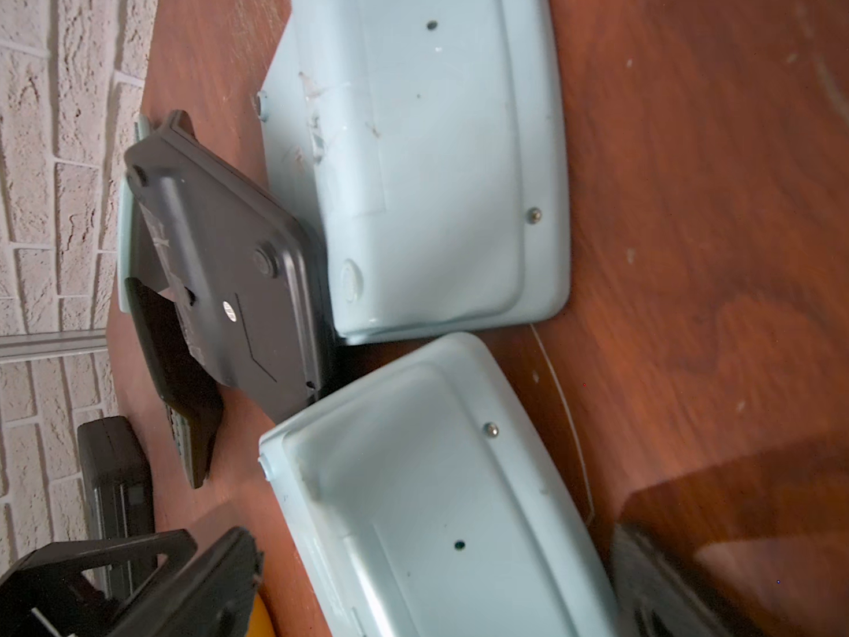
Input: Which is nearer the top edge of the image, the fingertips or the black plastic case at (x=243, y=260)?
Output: The black plastic case at (x=243, y=260) is closer to the top edge than the fingertips.
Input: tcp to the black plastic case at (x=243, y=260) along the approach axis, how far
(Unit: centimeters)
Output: The fingertips would draw level with the black plastic case at (x=243, y=260) after a forward move of 6.6 centimeters.
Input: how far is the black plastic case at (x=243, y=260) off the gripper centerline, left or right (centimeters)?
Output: The lateral shift required before the jaws line up with the black plastic case at (x=243, y=260) is 6.8 centimeters to the left.
